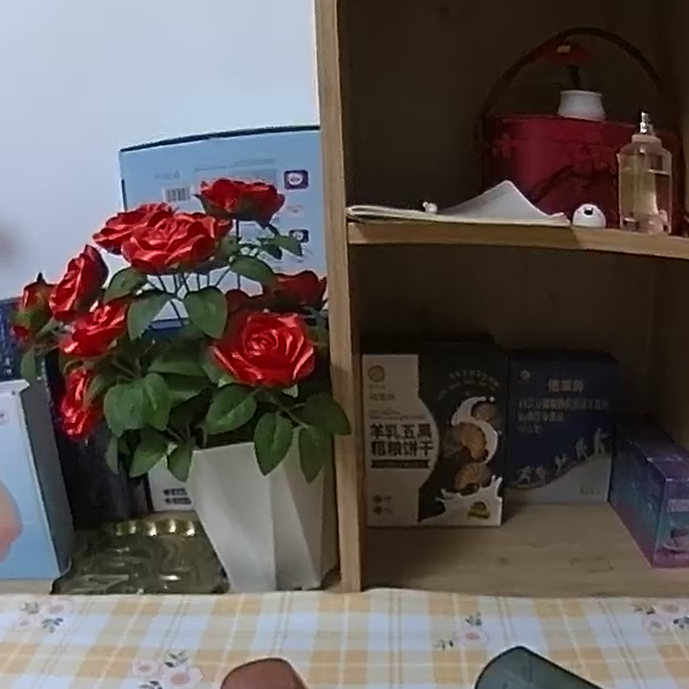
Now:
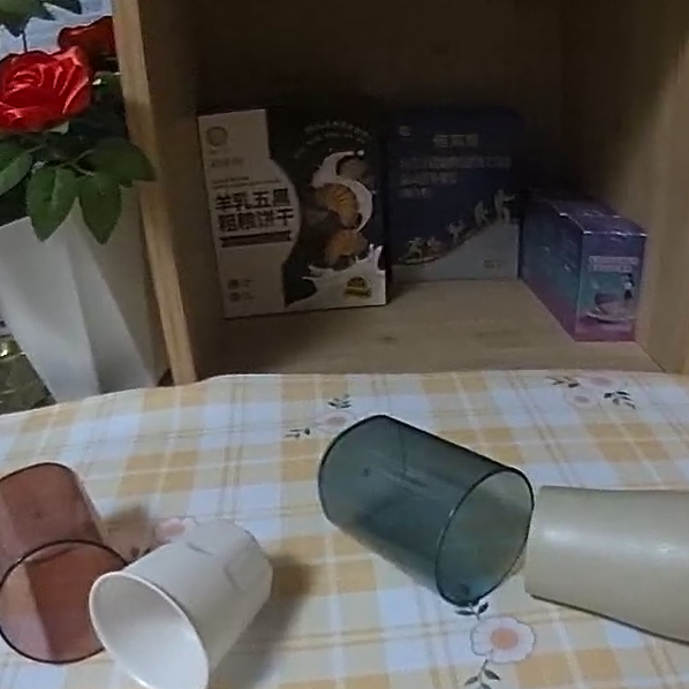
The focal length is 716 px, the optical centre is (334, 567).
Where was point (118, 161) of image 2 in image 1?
[325, 416]
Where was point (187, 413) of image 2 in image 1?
[354, 618]
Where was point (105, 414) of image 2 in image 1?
[286, 609]
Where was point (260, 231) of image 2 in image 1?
[405, 457]
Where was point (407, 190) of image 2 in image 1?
[522, 426]
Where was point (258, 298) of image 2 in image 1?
[397, 513]
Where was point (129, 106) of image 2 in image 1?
[334, 369]
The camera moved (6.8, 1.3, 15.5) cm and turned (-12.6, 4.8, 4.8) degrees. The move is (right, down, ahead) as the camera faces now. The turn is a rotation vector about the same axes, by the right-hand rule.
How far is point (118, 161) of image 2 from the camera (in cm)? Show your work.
In image 1: (325, 416)
Lens distortion: too large to triangulate
Depth by eye ≈ 39.4 cm
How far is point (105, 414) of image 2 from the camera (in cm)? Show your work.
In image 1: (286, 609)
Lens distortion: too large to triangulate
Depth by eye ≈ 51.7 cm
